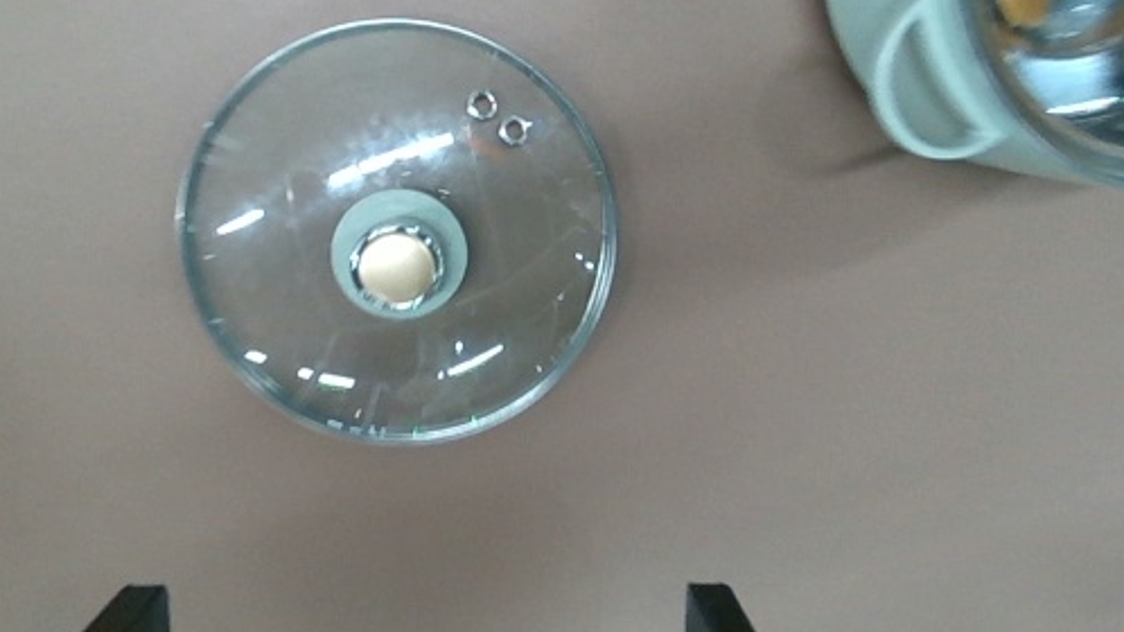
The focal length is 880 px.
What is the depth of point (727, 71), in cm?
46.8
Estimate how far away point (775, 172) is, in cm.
48.5
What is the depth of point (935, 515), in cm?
55.1
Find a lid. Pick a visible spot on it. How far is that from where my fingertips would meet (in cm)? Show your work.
Where the fingertips would meet: at (430, 604), depth ≈ 16.4 cm
Lid: at (396, 206), depth ≈ 45.5 cm
Forward = object depth - fingertip depth = 45.5 - 16.4 = 29.1 cm
Right of the fingertips ≈ -3.6 cm
Down from the fingertips ≈ -9.7 cm
Straight-line distance = √(forward² + right² + down²) = √(29.1² + (-3.6)² + (-9.7)²) = 30.9 cm
